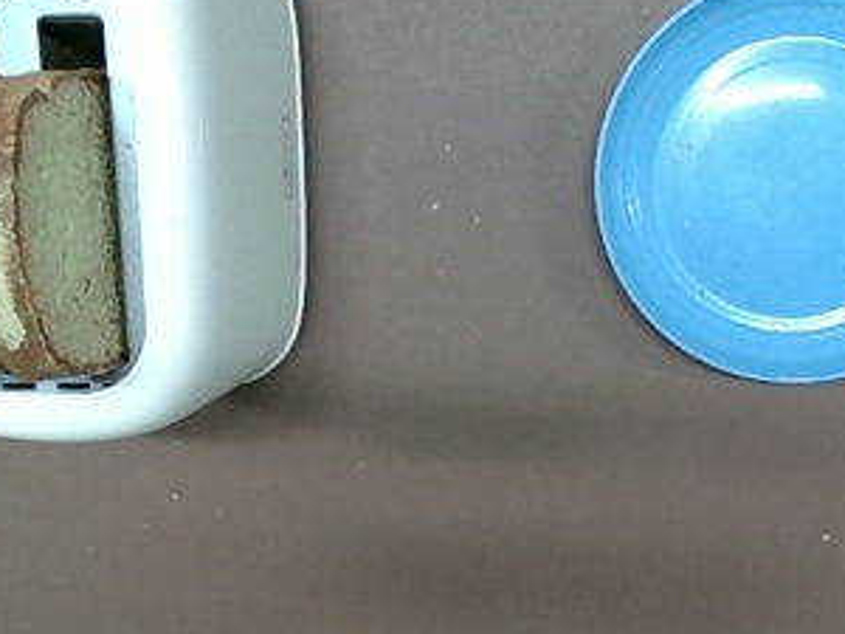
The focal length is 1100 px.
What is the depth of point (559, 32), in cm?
54.0
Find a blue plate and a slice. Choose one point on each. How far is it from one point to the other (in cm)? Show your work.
Blue plate: at (801, 181), depth ~ 53.9 cm
Slice: at (38, 156), depth ~ 35.6 cm
Difference in the image plane ~ 29.9 cm
Depth difference = 53.9 - 35.6 = 18.3 cm
Straight-line distance = sqrt(difference in the image plane**2 + depth difference**2) = sqrt(29.9**2 + 18.3**2) = 35.1 cm
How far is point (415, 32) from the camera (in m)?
0.54
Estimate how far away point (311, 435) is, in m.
0.59
